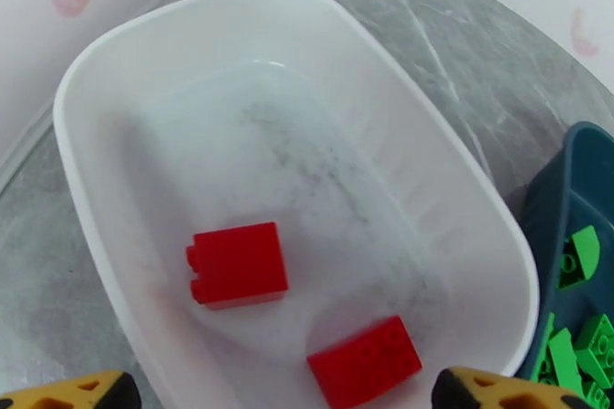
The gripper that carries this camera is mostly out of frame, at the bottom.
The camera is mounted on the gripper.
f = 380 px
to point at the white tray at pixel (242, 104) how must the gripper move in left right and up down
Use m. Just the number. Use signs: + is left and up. (0.031, 0.034)
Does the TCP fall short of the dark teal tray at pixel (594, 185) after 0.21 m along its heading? Nope
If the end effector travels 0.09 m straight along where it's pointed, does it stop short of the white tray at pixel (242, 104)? Yep
